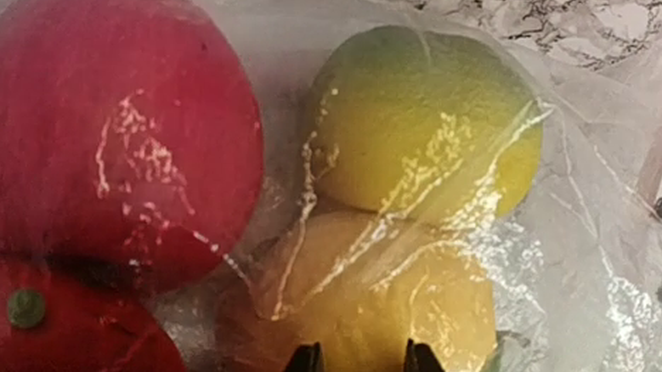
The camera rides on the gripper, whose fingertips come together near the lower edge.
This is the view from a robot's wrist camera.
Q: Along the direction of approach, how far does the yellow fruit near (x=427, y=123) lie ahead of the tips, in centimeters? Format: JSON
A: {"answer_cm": 4.1}
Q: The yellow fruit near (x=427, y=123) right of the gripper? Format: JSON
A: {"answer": true}
